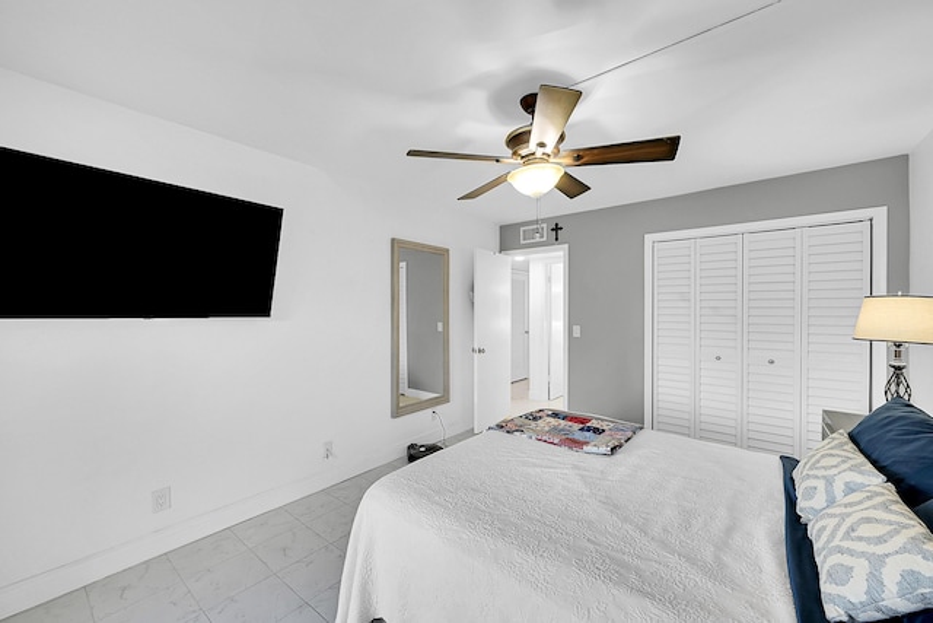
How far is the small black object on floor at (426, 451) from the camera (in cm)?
350.0
